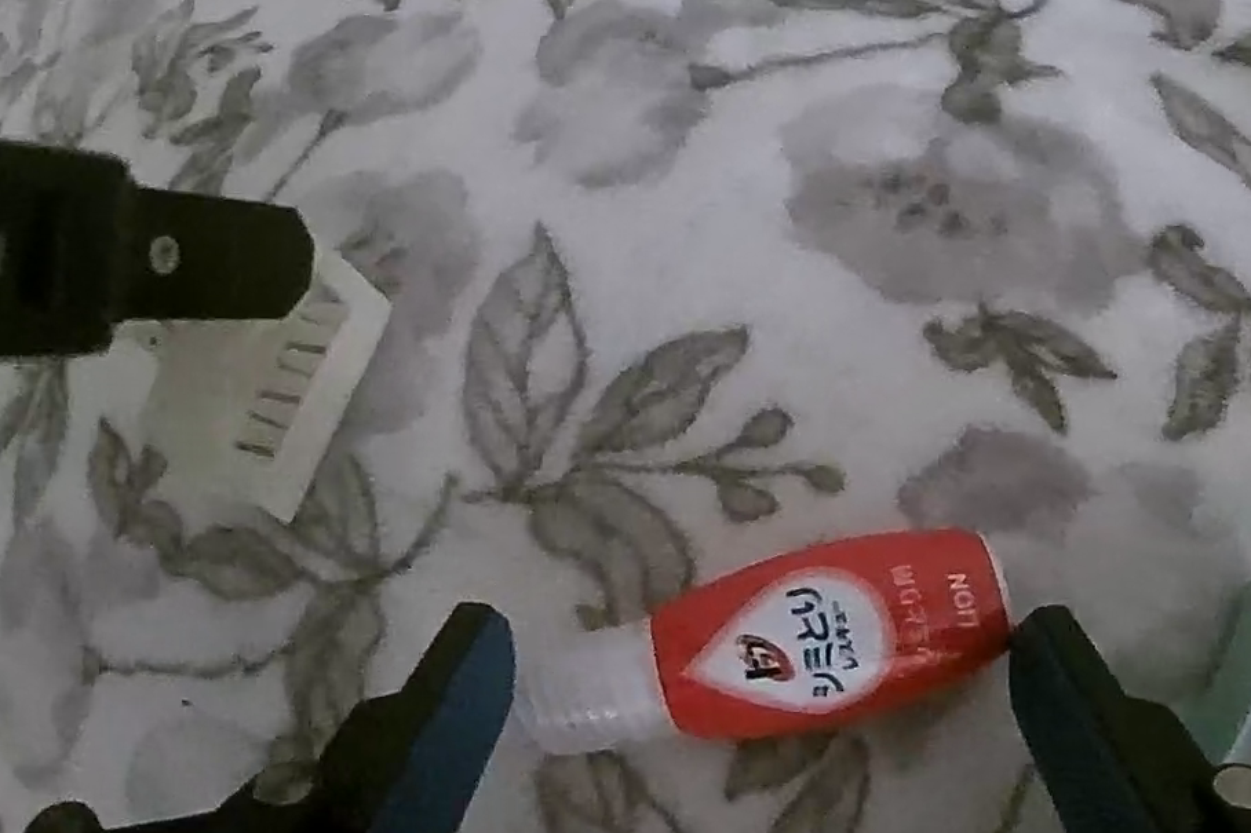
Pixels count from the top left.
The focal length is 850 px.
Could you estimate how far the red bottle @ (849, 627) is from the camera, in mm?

Somewhere near 118 millimetres.

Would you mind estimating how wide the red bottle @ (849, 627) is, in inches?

I'd put it at 1.0 inches.

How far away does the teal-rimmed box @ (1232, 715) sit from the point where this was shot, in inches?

The teal-rimmed box @ (1232, 715) sits about 4.0 inches away.

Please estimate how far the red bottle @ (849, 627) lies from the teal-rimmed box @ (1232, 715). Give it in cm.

My estimate is 5.9 centimetres.

